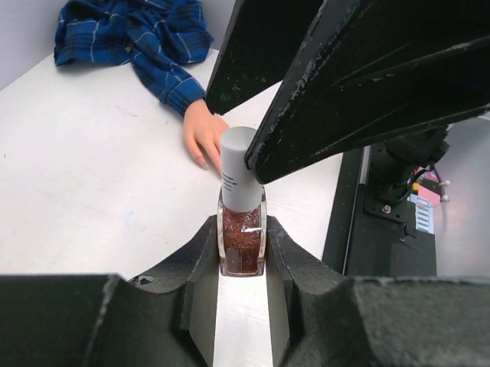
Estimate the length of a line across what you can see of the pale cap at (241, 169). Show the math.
Actual size ≈ 3.6 cm
Endpoints: (239, 126), (243, 212)
Size in pixels = √((243 - 239)² + (212 - 126)²) = 86 px
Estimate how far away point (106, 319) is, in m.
0.033
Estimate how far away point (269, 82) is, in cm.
14.2
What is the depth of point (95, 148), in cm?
54.0
